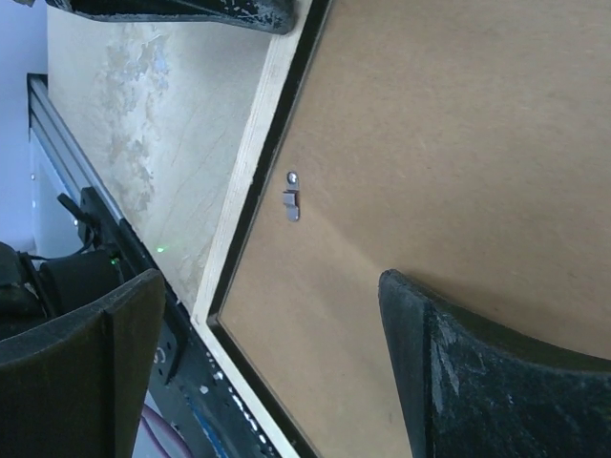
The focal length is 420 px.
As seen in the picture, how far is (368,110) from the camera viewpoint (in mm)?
155

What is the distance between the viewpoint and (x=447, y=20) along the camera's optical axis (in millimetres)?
129

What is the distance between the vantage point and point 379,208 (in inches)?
6.29

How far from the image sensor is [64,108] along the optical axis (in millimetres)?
420

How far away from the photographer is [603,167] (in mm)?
110

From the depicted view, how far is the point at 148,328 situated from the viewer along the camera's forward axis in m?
0.13

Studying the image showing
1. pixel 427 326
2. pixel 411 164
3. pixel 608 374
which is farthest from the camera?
pixel 411 164

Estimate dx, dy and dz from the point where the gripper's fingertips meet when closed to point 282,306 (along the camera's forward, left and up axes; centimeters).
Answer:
(6.3, 0.0, -2.2)

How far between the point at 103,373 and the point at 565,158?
130 millimetres

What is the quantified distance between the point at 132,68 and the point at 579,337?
306 millimetres

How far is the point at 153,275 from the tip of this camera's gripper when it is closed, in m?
0.04

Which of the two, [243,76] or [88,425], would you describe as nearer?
[88,425]

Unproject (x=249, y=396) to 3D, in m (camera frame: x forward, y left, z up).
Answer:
(0.234, 0.032, -0.096)

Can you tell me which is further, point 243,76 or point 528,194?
point 243,76

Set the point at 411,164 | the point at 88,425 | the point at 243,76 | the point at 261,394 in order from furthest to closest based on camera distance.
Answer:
the point at 261,394 → the point at 243,76 → the point at 411,164 → the point at 88,425

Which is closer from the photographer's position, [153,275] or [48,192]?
[153,275]

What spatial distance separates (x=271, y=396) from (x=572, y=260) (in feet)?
0.56

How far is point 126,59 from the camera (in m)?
0.30

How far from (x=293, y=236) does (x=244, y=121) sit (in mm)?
70

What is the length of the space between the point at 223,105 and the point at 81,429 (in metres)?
0.18

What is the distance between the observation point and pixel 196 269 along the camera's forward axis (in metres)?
0.29

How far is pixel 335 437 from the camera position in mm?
203

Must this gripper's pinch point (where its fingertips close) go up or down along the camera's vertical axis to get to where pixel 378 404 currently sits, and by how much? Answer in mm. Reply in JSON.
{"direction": "down", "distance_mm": 57}

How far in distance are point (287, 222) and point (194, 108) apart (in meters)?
0.11

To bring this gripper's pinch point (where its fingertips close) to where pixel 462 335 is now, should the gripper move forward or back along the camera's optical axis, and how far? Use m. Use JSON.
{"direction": "back", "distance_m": 0.060}

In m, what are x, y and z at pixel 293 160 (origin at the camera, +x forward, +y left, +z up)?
(0.185, 0.006, 0.030)

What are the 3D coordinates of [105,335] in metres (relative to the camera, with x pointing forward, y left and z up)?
(0.094, 0.047, -0.025)
